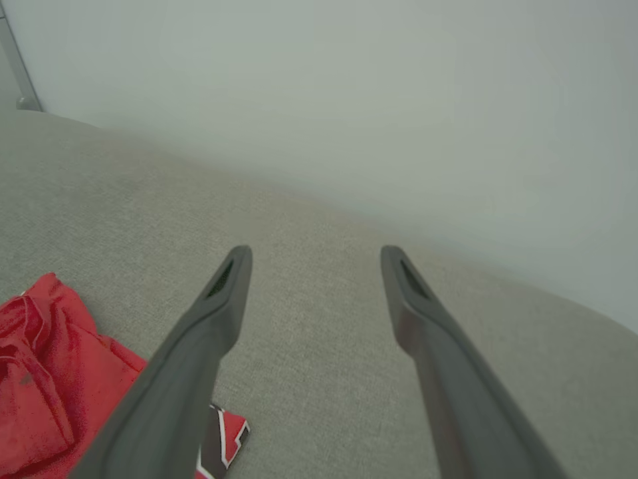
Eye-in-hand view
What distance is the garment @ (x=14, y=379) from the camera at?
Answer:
I'd estimate 0.188 m.
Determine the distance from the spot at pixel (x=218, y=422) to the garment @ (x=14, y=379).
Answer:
Somewhere around 0.127 m.
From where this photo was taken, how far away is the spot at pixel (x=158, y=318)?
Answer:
Looks like 0.283 m.
